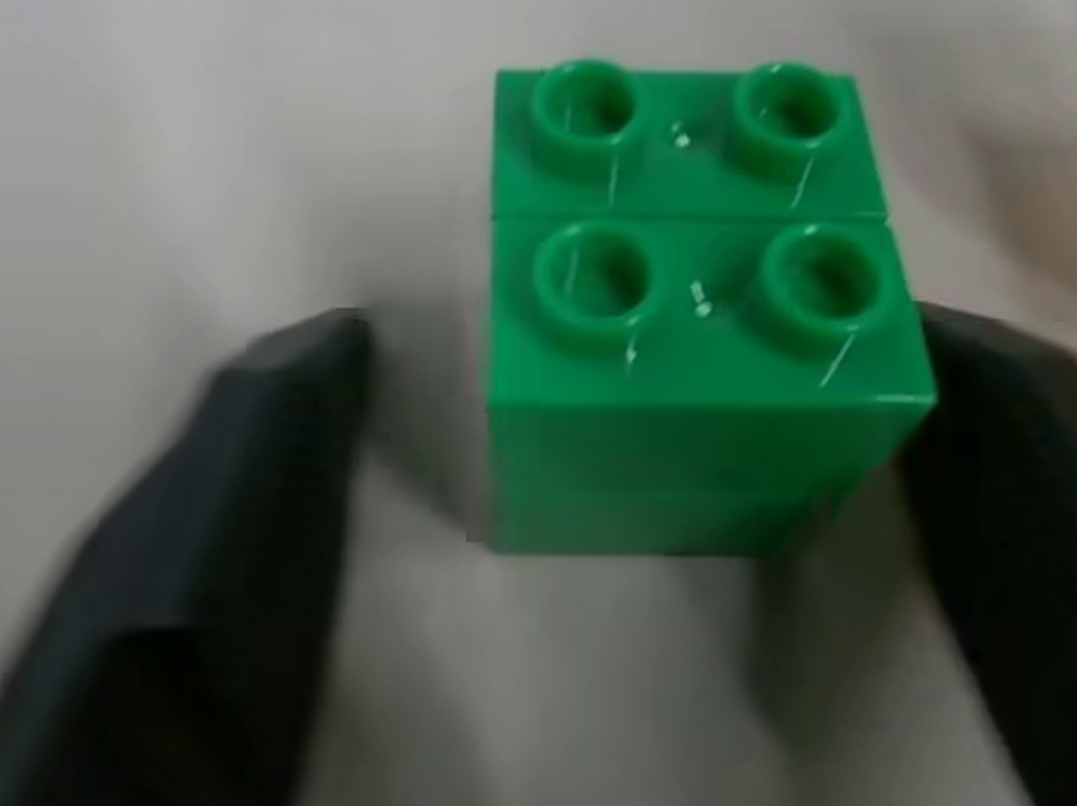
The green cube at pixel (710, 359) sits 6.9 centimeters from the camera.
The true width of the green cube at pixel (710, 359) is 3.4 centimeters.
